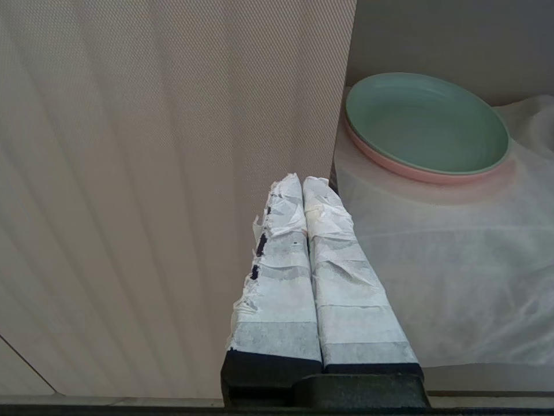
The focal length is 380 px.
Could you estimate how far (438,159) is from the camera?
0.49 meters

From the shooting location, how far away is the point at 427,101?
0.56 metres

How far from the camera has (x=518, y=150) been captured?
494mm

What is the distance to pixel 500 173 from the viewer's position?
1.577 ft

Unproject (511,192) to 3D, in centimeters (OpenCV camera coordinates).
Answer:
(28.8, -1.9, 46.4)

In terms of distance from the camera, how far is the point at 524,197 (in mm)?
455

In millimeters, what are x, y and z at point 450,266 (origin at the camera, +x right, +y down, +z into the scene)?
(192, 65, 415)

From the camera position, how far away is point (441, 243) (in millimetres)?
413

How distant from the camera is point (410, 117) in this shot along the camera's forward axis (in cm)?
55.1

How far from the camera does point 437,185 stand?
46.1 centimetres

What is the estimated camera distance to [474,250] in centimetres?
41.4
